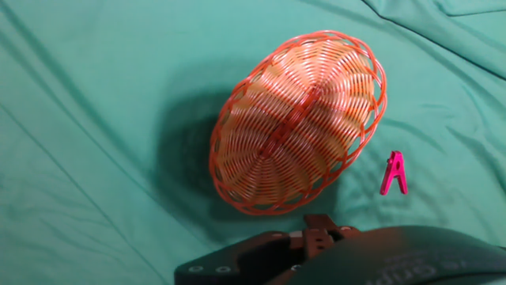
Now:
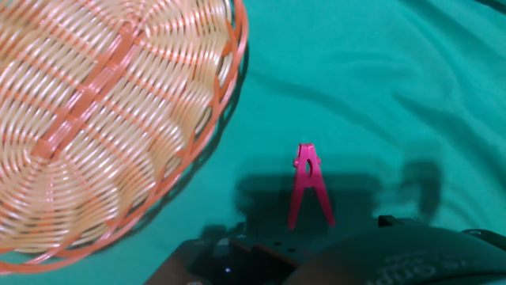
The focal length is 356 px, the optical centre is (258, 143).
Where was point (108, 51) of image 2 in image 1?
[300, 102]
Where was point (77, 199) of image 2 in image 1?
[279, 177]
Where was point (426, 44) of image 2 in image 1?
[469, 101]
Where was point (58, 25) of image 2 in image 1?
[277, 89]
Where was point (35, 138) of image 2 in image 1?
[259, 147]
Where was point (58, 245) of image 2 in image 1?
[276, 201]
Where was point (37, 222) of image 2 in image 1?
[261, 189]
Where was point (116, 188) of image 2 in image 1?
[300, 173]
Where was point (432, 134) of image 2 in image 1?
[464, 149]
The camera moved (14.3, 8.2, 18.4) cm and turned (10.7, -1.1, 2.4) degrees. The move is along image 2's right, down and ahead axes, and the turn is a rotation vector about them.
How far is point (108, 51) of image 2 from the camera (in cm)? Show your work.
Match in image 1: (300, 102)
Lens distortion: small
Without the rotation = (300, 102) rotated by (-10.7, 1.1, -2.4) degrees = (306, 167)
Shift in x = 306 − 108 = 198 px
Pixels from centre = 306 − 258 = 48 px
Depth = (focal length × move right − pixels from centre × move ahead) ÷ shift = (356 × 14.3 − 48 × 18.4) ÷ 198 = (5090.8 − 883.2) ÷ 198 = 4207.6 ÷ 198 = 21.3 cm
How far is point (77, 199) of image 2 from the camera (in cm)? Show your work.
Match in image 1: (279, 177)
Lens distortion: small
Without the rotation = (279, 177) rotated by (-10.7, 1.1, -2.4) degrees = (290, 245)
Shift in x = 290 − 77 = 213 px
Pixels from centre = 290 − 258 = 32 px
Depth = (focal length × move right − pixels from centre × move ahead) ÷ shift = (356 × 14.3 − 32 × 18.4) ÷ 213 = (5090.8 − 588.8) ÷ 213 = 4502 ÷ 213 = 21.1 cm
